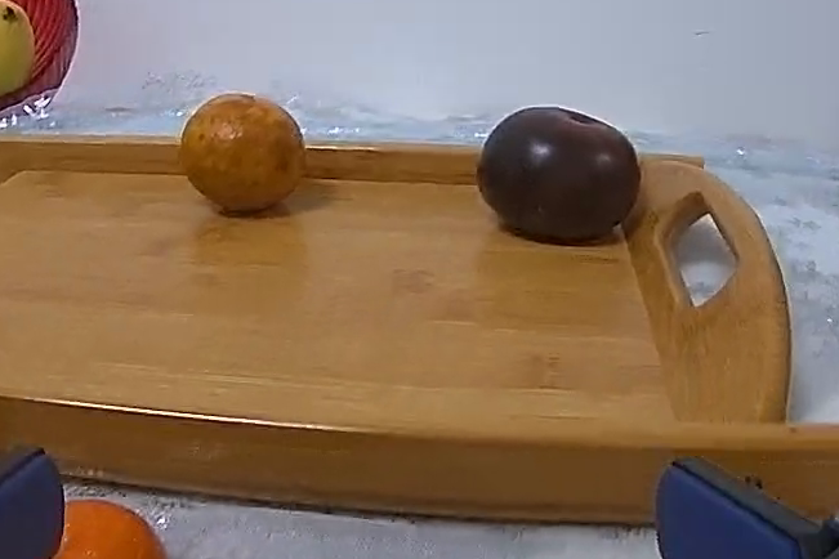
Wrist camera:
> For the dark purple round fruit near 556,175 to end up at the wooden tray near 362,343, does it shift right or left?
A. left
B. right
A
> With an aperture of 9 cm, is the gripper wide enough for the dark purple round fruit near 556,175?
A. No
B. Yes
B
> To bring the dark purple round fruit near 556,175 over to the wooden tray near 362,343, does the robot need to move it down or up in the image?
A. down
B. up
A
